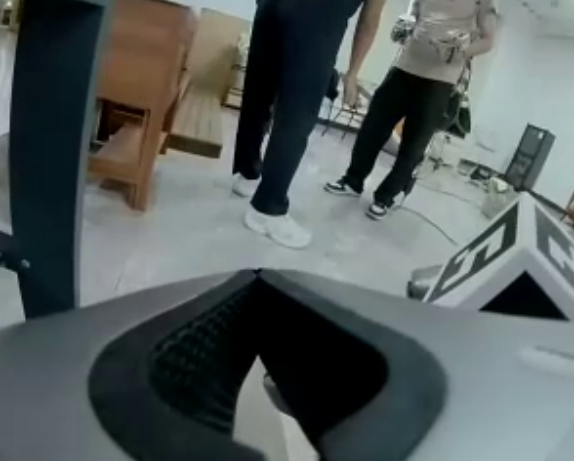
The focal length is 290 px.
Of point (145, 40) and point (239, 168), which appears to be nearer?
point (145, 40)

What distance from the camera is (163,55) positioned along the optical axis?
2.367 feet

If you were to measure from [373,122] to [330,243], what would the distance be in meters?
0.846

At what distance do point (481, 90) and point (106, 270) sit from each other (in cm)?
554.5

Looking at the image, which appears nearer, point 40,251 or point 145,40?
point 40,251

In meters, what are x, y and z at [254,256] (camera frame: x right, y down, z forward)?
(-0.114, 0.096, 1.089)

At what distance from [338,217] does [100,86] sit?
1269 millimetres

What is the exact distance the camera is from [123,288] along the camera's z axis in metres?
0.760

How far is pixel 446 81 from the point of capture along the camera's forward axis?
1390mm

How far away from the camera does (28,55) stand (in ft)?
0.451

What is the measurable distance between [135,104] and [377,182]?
1.953 meters

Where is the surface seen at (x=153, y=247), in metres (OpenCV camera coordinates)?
(-0.425, 0.070, 0.925)

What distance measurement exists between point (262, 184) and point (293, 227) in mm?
219

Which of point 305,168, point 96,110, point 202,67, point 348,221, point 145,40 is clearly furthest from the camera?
point 202,67

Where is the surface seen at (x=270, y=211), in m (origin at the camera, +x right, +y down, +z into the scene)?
(-0.067, -0.073, 1.225)

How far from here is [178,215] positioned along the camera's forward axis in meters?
1.106

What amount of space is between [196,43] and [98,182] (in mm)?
2511

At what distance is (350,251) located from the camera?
1.351 meters

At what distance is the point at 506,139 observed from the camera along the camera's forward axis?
483.4cm

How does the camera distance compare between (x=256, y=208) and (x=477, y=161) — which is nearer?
(x=256, y=208)

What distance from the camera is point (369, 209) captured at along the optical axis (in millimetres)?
1758

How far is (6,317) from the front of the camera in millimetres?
530

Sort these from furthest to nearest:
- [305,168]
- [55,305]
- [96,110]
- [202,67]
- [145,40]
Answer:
[202,67] → [305,168] → [96,110] → [145,40] → [55,305]
